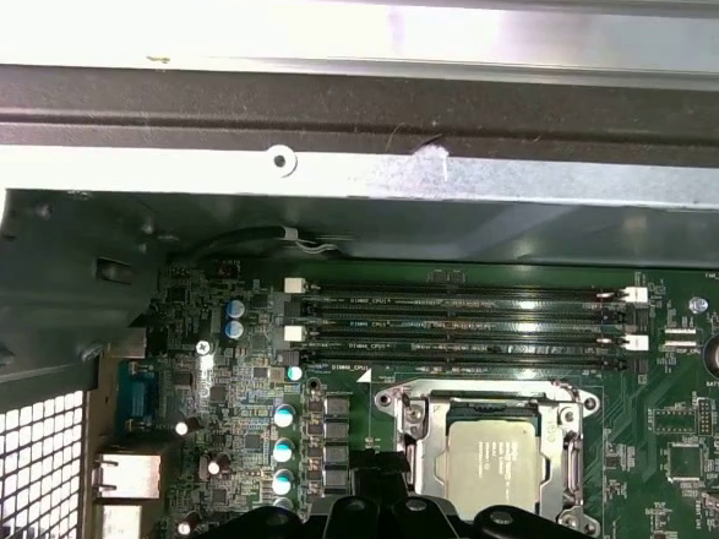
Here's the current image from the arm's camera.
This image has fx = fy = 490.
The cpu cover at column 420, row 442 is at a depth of 21.0 centimeters.
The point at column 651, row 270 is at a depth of 22.2 centimeters.
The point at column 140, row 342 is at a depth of 19.0 centimeters.
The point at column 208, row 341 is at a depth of 21.5 centimeters.
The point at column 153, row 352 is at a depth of 21.2 centimeters.
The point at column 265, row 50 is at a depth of 25.7 centimeters.
